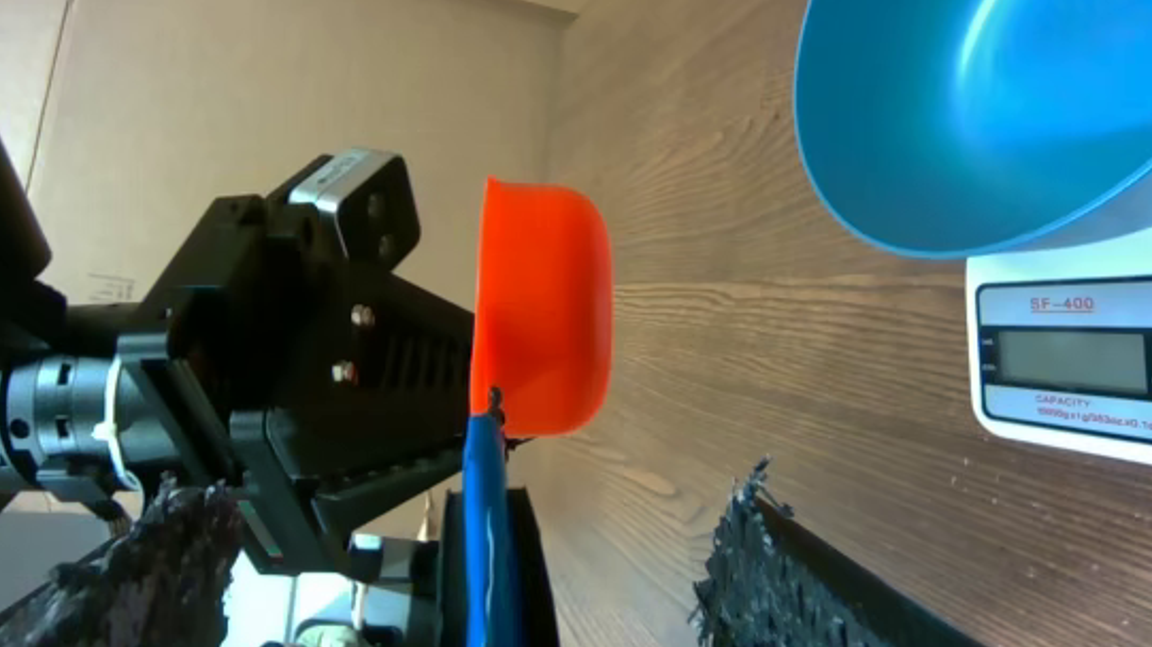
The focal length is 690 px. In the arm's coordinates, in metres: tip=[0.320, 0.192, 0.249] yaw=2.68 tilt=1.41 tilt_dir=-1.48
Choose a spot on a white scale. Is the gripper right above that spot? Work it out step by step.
White scale: pixel (1067, 307)
Going straight down, the gripper lands at: (480, 527)
Offset right in the image ≈ -0.054 m, after correcting for the viewing angle (in raw pixels, the point is right of the landing spot)
Offset up in the image ≈ 0.106 m
Image right, in the arm's axes = (cos(yaw), sin(yaw)) = (cos(2.68), sin(2.68)) = (-0.895, 0.445)
Image up, in the arm's axes = (-sin(yaw), cos(yaw)) = (-0.445, -0.895)
Move = offset right * image right + offset up * image up = -0.054 * (-0.895, 0.445) + 0.106 * (-0.445, -0.895) = (0.001, -0.119) m
New position = tip + move = (0.320, 0.192) + (0.001, -0.119) = (0.321, 0.073) m
Distance to move = sqrt(0.001^2 + (-0.119)^2) = 0.119 m
Lined up (within 0.02 m)? 0.119 >= 0.02, so no
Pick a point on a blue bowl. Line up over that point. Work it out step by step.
Blue bowl: pixel (982, 64)
Going straight down, the gripper lands at: (480, 527)
Offset right in the image ≈ -0.028 m, after correcting for the viewing angle (in raw pixels, the point is right of the landing spot)
Offset up in the image ≈ 0.202 m
Image right, in the arm's axes = (cos(yaw), sin(yaw)) = (cos(2.68), sin(2.68)) = (-0.895, 0.445)
Image up, in the arm's axes = (-sin(yaw), cos(yaw)) = (-0.445, -0.895)
Move = offset right * image right + offset up * image up = -0.028 * (-0.895, 0.445) + 0.202 * (-0.445, -0.895) = (-0.065, -0.193) m
New position = tip + move = (0.320, 0.192) + (-0.065, -0.193) = (0.255, -0.001) m
Distance to move = sqrt((-0.065)^2 + (-0.193)^2) = 0.204 m
Already lined up (within 0.02 m)? 0.204 >= 0.02, so no
